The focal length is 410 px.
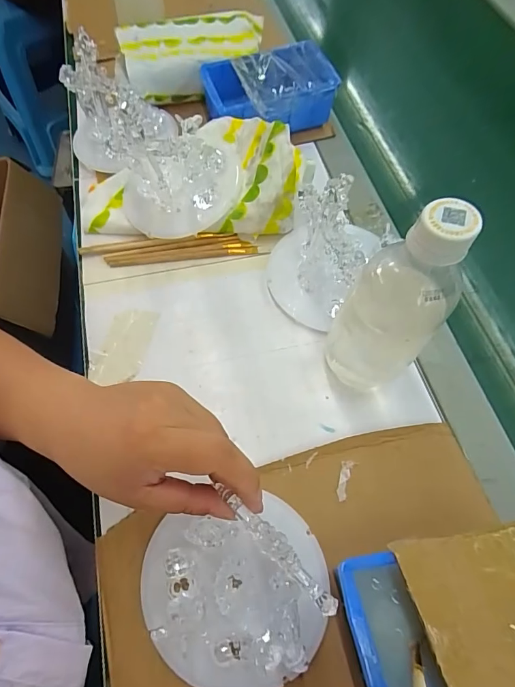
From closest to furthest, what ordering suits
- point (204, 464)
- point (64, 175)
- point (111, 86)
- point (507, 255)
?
point (204, 464) < point (111, 86) < point (507, 255) < point (64, 175)

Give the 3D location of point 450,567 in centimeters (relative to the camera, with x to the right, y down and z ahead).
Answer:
(11.2, 13.5, 25.7)

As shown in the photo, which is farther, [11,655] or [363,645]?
[363,645]

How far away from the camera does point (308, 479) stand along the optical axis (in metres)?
0.329

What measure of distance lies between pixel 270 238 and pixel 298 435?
21.3cm

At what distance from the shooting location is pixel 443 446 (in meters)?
0.351

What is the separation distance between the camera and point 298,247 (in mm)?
435

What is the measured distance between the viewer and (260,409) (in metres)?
0.359

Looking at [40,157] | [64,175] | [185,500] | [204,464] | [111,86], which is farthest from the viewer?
[40,157]

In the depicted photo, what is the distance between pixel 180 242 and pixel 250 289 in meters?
0.092

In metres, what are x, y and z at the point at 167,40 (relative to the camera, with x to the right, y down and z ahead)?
(-0.121, -0.383, 0.529)

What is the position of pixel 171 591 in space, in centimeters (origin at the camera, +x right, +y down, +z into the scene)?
(-6.2, 17.4, 27.1)

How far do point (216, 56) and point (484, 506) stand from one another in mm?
559

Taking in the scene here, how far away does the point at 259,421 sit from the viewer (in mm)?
354

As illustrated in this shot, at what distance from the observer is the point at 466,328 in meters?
0.408

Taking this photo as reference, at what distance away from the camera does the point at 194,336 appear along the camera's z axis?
39.1cm

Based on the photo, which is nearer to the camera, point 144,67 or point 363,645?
point 363,645

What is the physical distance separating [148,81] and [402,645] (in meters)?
0.621

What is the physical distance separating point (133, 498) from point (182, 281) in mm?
257

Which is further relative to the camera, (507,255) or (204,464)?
(507,255)

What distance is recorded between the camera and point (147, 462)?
0.195 meters

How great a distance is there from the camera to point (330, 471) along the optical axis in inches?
13.11

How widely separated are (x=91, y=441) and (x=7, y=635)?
0.372ft
